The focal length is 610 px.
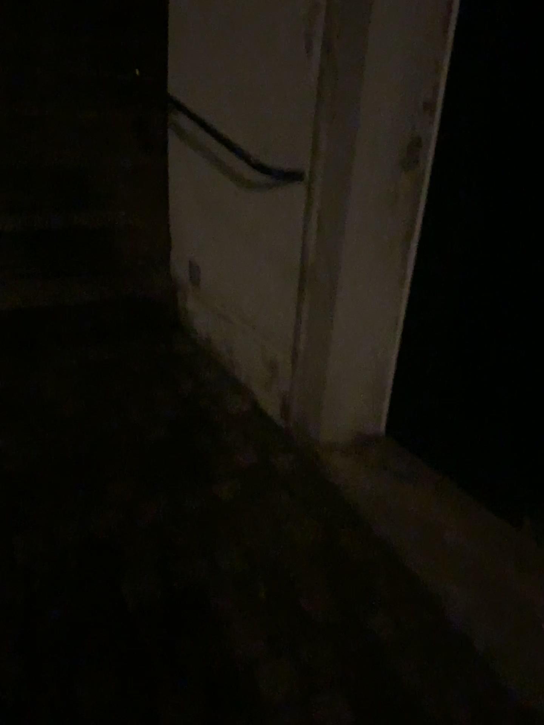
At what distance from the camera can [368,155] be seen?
1394 mm

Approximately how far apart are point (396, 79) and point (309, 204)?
0.37 metres

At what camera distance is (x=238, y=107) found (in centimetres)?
183

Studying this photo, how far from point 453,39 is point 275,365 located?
3.22 ft

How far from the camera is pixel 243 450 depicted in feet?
6.04

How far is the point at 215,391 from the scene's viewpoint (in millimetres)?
2088

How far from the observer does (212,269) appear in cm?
214

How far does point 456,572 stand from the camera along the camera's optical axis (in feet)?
4.47

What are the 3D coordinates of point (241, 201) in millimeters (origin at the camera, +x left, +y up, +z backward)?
(94, 479, -1898)

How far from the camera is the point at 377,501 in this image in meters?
1.58

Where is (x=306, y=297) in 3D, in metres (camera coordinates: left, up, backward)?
(-0.10, 0.16, -1.67)

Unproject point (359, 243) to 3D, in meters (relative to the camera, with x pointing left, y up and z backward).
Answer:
(-0.22, 0.27, -1.48)

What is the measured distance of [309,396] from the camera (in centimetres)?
172

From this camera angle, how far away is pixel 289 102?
1.60 m
